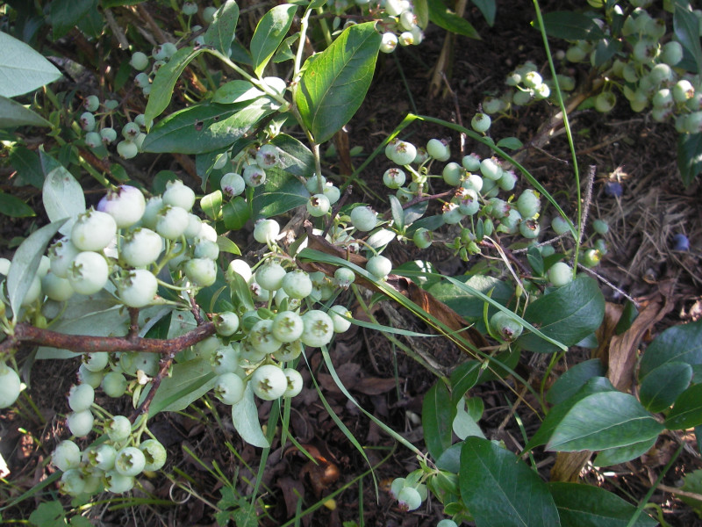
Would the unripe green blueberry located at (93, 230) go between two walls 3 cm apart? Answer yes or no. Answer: Yes
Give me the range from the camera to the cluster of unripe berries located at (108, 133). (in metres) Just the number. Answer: 0.357
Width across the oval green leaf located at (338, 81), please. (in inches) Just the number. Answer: 0.9
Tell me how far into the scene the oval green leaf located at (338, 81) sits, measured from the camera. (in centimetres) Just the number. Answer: 27.1
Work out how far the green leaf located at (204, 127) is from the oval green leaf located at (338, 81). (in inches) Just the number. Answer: 2.0
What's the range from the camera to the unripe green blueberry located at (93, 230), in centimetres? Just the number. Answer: 19.6
